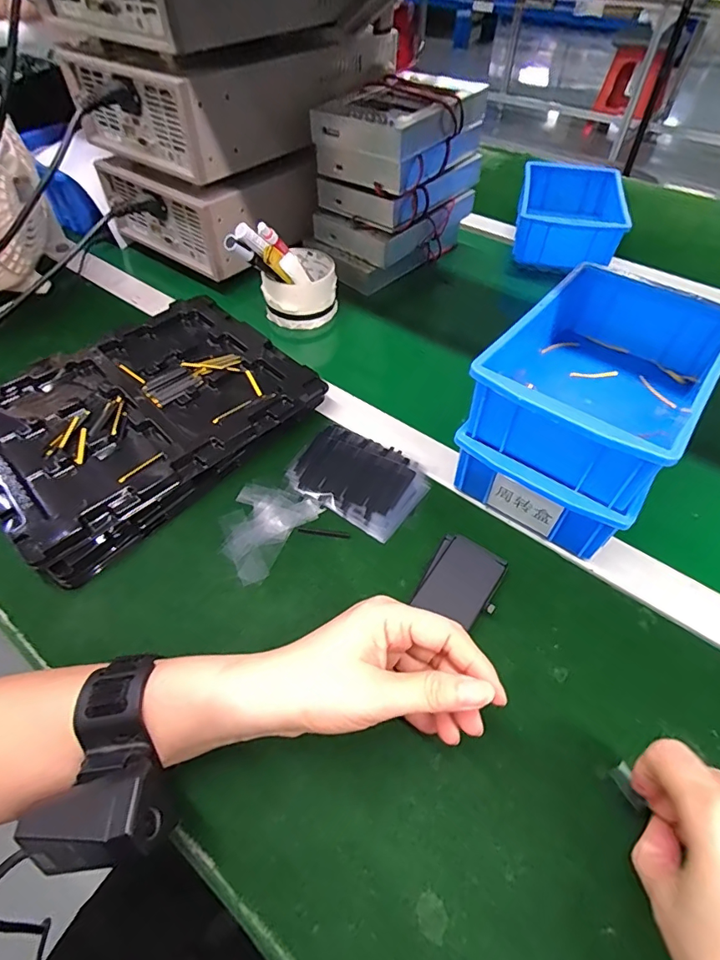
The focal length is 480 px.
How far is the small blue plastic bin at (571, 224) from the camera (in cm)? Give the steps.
Edges: (515, 220), (631, 220)
Actual size ≈ 16.5 cm
Size in the image = 631 − 515 = 116 px
Distance from the camera = focal length × actual size ÷ size in the image = 480 × 16.5 ÷ 116 = 68.3 cm
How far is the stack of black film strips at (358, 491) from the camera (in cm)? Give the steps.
Edges: (306, 446), (412, 512)
Actual size ≈ 10.8 cm
Size in the image = √((412 − 306)² + (512 − 446)²) = 125 px
Distance from the camera = focal length × actual size ÷ size in the image = 480 × 10.8 ÷ 125 = 41.5 cm
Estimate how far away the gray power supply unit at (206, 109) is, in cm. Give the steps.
Edges: (65, 82), (394, 67)
Actual size ≈ 39.0 cm
Size in the image = √((394 − 65)² + (82 − 67)²) = 329 px
Distance from the camera = focal length × actual size ÷ size in the image = 480 × 39.0 ÷ 329 = 56.9 cm
